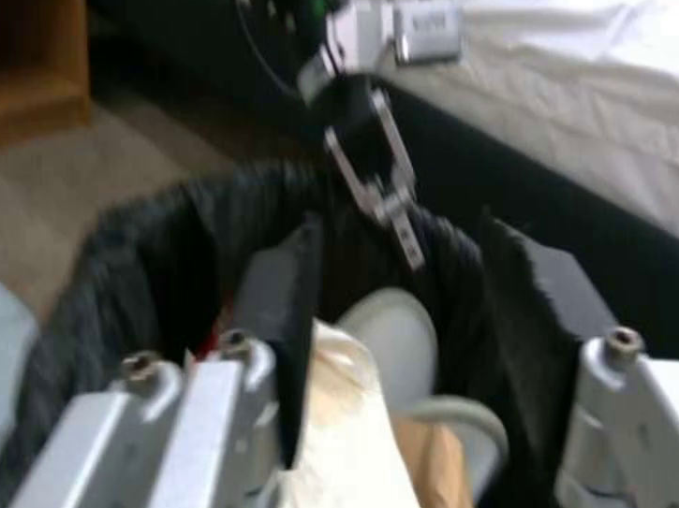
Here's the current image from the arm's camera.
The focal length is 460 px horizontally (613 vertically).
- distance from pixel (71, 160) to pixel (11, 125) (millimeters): 147
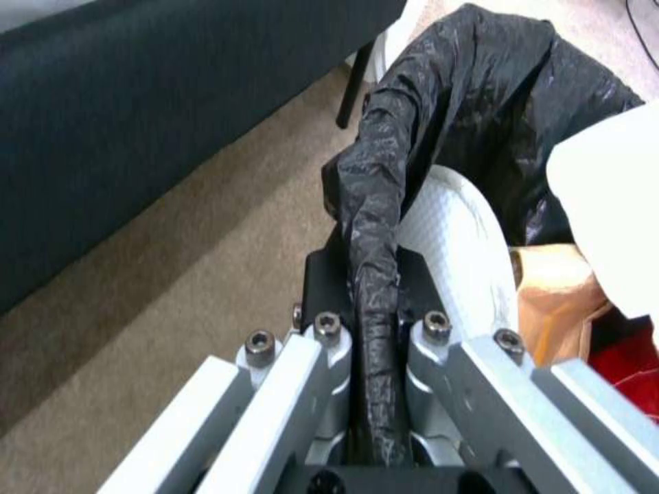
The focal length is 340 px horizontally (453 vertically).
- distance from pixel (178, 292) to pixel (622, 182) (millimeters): 481
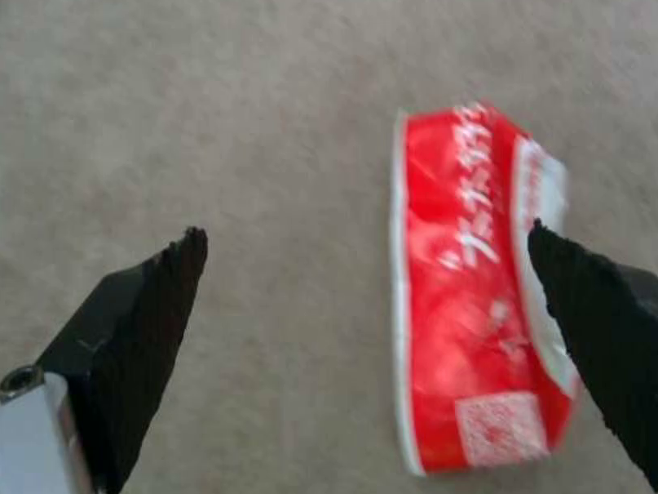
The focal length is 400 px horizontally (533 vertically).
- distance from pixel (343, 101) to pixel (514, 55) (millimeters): 116
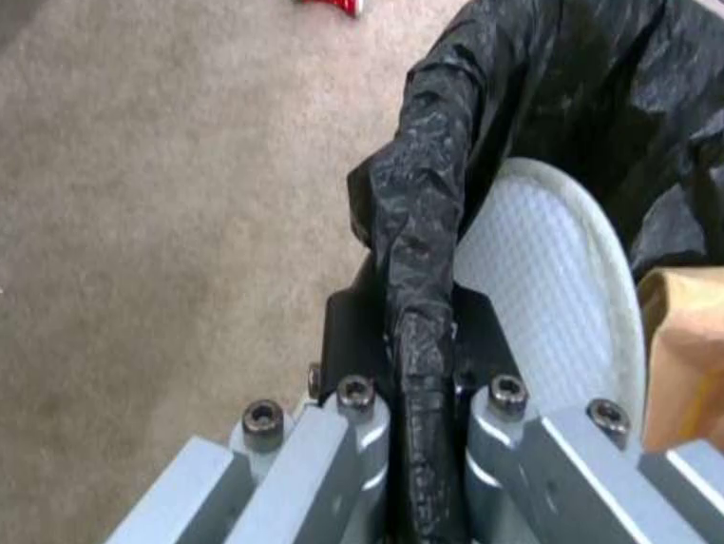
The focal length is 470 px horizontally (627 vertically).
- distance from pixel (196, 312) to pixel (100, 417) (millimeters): 120
